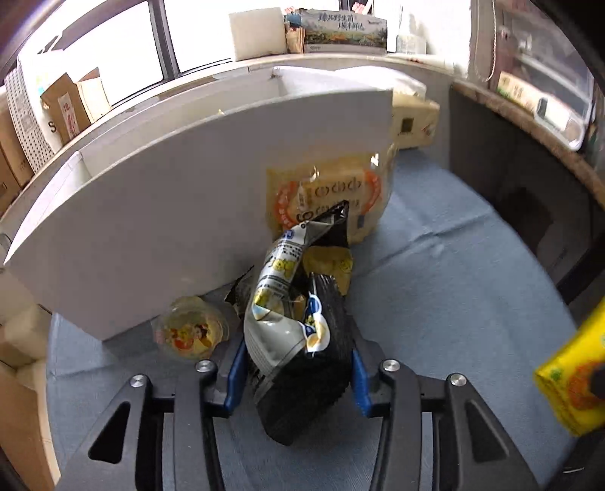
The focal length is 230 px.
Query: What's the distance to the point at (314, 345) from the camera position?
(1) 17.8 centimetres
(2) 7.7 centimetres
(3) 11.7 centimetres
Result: (2)
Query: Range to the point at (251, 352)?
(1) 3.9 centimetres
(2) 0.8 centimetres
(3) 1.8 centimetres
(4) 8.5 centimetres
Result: (4)
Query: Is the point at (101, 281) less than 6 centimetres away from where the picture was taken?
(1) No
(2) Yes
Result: (1)
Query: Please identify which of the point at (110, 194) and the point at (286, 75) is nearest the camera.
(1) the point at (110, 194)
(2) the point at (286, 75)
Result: (1)
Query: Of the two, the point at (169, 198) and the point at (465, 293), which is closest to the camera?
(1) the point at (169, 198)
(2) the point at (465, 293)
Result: (1)
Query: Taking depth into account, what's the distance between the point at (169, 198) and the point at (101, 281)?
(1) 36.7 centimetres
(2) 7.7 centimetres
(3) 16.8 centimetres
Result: (2)
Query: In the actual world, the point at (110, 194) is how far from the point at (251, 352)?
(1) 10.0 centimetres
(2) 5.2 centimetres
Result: (1)
